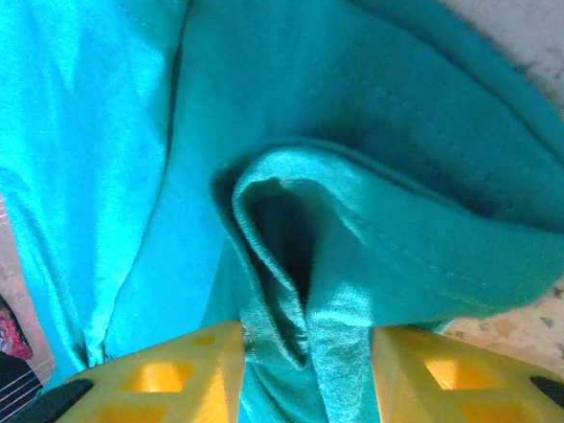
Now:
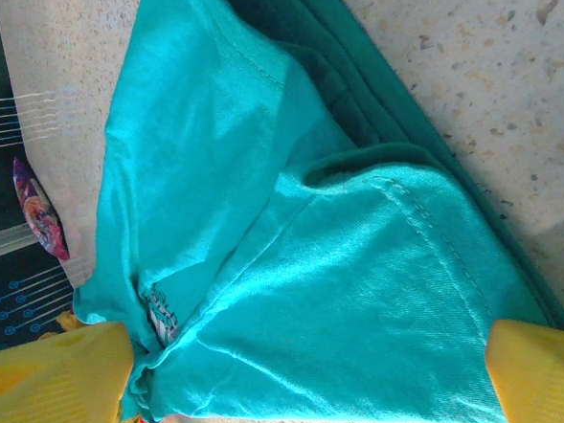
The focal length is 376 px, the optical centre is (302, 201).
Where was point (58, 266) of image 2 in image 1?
[31, 371]
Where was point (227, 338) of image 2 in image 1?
hidden
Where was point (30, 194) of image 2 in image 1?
out of view
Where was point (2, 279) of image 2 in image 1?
out of view
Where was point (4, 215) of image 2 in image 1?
out of view
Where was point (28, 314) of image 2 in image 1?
out of view
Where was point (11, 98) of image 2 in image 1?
out of view
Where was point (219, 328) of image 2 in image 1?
hidden
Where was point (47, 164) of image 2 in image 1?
out of view
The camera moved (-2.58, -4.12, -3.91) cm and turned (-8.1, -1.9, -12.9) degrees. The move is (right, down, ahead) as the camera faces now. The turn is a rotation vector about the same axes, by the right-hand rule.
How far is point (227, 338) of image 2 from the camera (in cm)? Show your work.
In image 1: hidden, so can't triangulate
Depth by eye ≈ 23.3 cm
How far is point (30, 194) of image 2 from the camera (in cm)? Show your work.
In image 1: out of view, so can't triangulate
Depth by eye ≈ 60.2 cm
